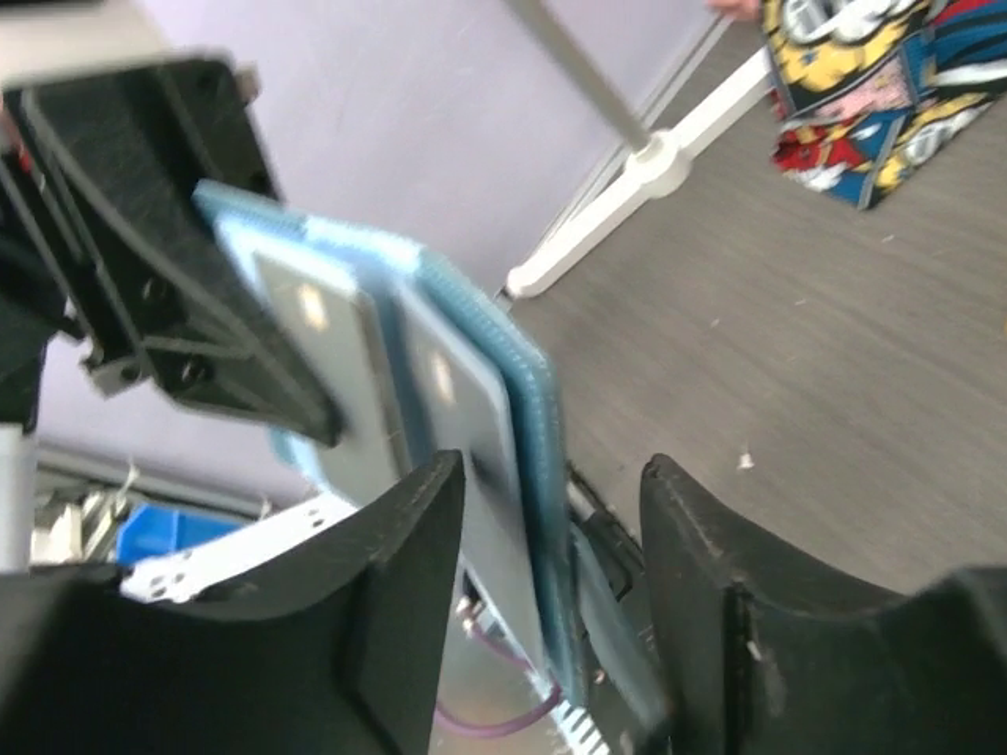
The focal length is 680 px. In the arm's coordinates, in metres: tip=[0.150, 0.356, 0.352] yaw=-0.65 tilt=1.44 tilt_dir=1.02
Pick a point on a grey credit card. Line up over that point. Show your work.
Grey credit card: at (455, 376)
Where the gripper would land: (547, 468)
Gap right in the picture ≈ -0.003 m
Gap up in the picture ≈ 0.013 m
Picture right, in the arm's axes = (cos(yaw), sin(yaw)) = (cos(-0.65), sin(-0.65)) = (0.796, -0.605)
Picture up, in the arm's axes = (-sin(yaw), cos(yaw)) = (0.605, 0.796)
Move = gap right · picture right + gap up · picture up = -0.003 · (0.796, -0.605) + 0.013 · (0.605, 0.796) = (0.005, 0.012) m
Target = tip + move = (0.150, 0.356) + (0.005, 0.012) = (0.155, 0.368) m
Distance to move = √(0.005² + 0.012²) = 0.013 m
Lined up before moving (within 0.02 m)? 0.013 < 0.02, so yes
